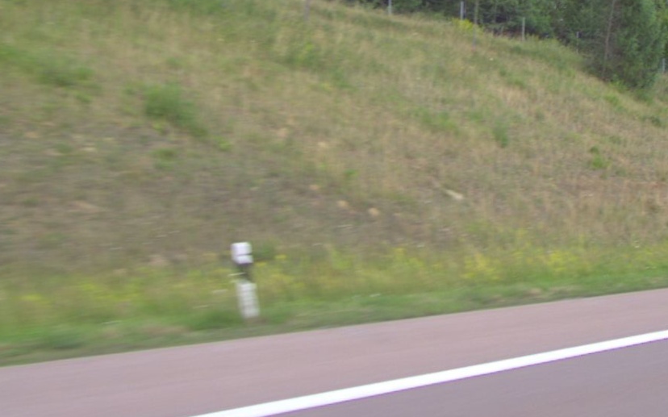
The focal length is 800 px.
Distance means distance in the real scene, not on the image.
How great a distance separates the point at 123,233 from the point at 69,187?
1.62m

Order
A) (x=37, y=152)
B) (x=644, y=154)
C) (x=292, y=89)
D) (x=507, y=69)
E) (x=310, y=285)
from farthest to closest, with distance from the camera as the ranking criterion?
(x=507, y=69) → (x=644, y=154) → (x=292, y=89) → (x=37, y=152) → (x=310, y=285)

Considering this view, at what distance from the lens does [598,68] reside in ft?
143

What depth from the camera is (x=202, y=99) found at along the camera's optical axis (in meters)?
20.6

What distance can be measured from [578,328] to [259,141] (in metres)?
11.4

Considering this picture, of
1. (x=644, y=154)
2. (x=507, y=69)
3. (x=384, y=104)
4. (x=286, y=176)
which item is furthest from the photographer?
(x=507, y=69)

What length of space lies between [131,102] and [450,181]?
834 centimetres

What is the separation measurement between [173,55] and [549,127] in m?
14.5

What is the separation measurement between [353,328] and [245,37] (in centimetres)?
1808

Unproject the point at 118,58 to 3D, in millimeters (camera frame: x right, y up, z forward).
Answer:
(-5654, 3800, 21482)

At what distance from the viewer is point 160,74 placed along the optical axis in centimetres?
2138

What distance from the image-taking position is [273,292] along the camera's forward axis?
1234 cm

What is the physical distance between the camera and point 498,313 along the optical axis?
10772mm

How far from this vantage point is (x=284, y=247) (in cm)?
1521

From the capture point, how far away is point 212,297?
1169 cm

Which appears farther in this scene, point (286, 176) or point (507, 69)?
point (507, 69)

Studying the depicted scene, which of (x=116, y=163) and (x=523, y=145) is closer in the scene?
(x=116, y=163)

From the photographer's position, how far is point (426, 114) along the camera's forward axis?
2524cm

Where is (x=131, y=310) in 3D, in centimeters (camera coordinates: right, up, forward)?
(-266, -131, 1081)

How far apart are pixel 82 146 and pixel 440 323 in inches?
366

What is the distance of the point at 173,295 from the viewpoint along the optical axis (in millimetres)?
11604

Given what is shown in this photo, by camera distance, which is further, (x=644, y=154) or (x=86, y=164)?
(x=644, y=154)

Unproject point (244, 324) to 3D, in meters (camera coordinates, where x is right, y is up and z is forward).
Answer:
(-1.05, -1.34, 9.66)
